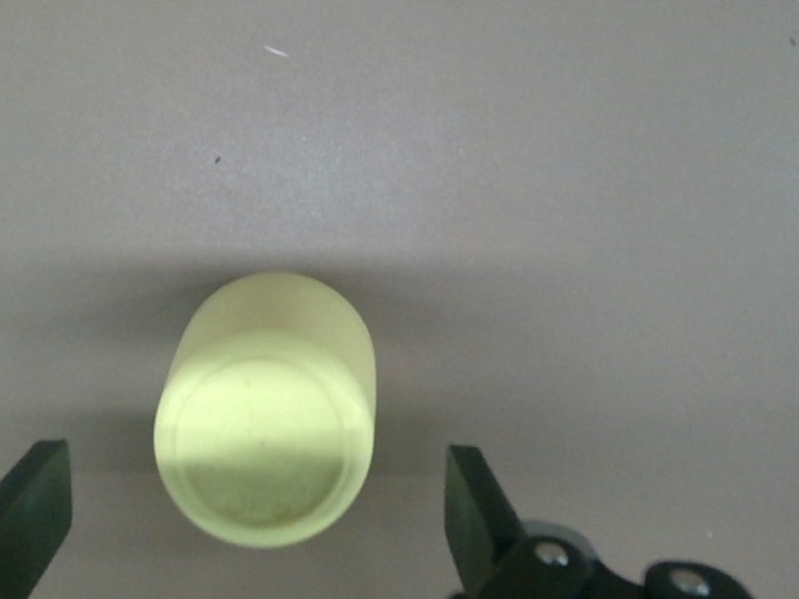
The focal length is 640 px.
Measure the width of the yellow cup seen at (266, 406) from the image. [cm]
5.5 cm

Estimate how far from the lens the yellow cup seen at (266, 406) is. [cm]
16.1 cm

